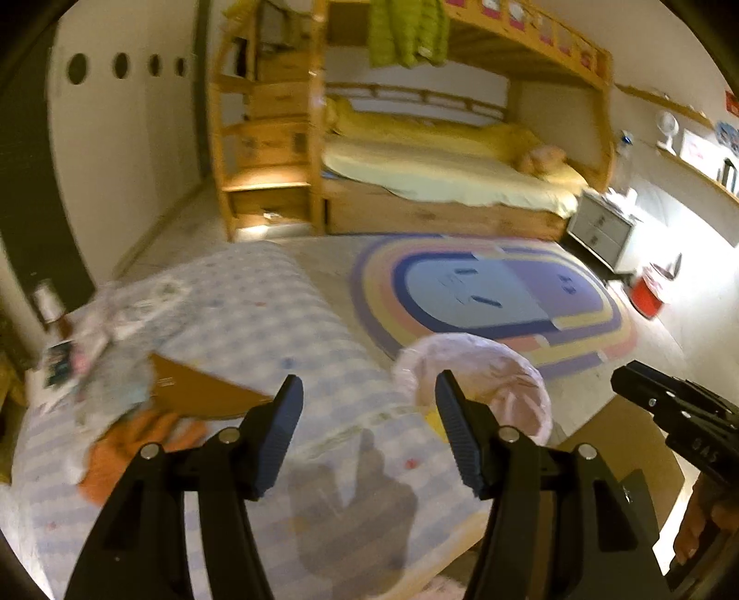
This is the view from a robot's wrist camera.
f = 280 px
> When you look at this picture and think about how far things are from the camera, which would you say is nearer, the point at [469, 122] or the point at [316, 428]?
The point at [316, 428].
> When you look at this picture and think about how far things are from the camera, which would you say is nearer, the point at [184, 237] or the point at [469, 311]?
The point at [469, 311].
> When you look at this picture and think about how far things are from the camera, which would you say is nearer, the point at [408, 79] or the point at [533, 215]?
The point at [533, 215].
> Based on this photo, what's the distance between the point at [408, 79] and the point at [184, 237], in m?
2.24m.
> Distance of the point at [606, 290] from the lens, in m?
1.20m.
